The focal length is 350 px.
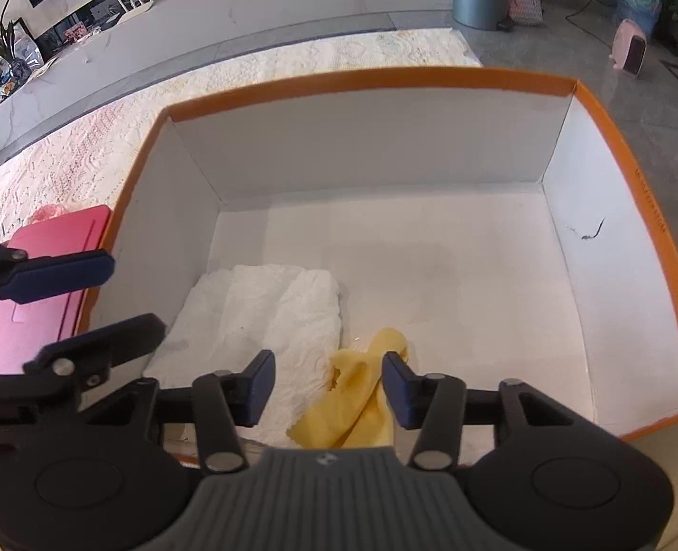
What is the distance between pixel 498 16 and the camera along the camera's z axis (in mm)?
1069

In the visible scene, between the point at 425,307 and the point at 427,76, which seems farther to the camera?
the point at 425,307

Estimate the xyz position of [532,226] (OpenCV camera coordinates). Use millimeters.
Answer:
(153, -39, 249)

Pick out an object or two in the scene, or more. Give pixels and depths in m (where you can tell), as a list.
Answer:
- orange-rimmed box (644,220)
- white cloth (264,315): 0.223 m

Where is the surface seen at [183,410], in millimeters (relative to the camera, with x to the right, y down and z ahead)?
(-41, 36, 82)

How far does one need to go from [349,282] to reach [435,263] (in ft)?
0.209

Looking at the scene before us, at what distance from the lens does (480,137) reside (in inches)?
8.77

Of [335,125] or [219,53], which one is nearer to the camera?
[335,125]

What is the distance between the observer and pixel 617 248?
156 mm

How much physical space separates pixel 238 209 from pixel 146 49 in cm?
163.9

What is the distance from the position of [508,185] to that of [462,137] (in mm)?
71

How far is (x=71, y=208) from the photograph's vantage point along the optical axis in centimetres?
34.6

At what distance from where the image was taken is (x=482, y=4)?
40.73 inches

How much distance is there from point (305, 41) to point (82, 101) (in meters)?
1.275

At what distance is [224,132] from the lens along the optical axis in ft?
0.725

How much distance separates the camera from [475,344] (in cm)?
22.1

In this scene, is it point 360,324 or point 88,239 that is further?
point 360,324

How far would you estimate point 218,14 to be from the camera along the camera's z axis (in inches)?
46.95
